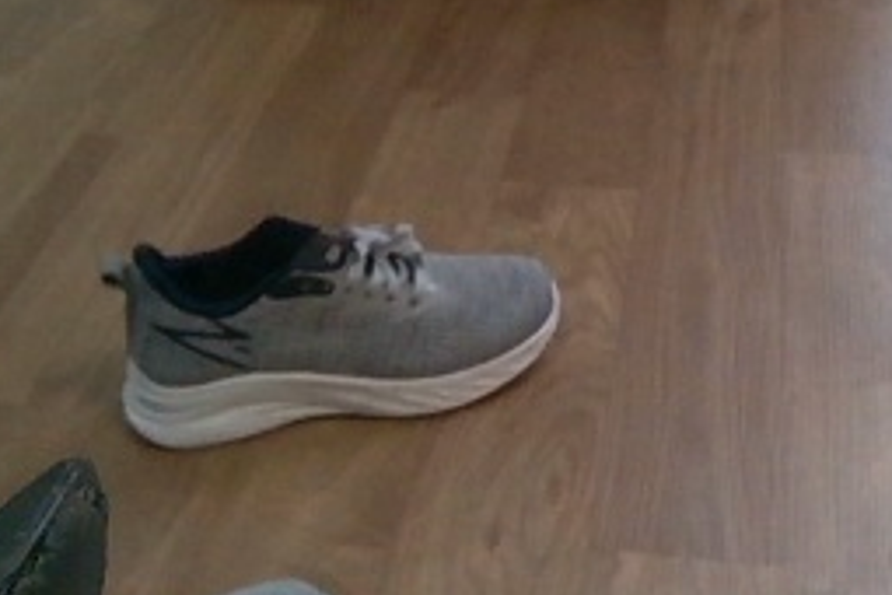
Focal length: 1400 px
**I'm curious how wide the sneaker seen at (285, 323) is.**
about 4.3 inches

